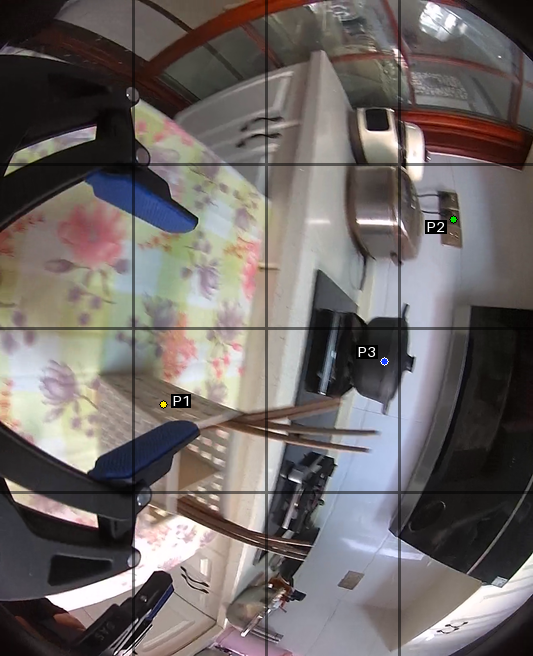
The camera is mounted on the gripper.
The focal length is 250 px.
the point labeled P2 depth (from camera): 29in
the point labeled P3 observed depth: 21in
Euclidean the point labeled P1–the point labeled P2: 44in
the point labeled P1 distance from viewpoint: 8in
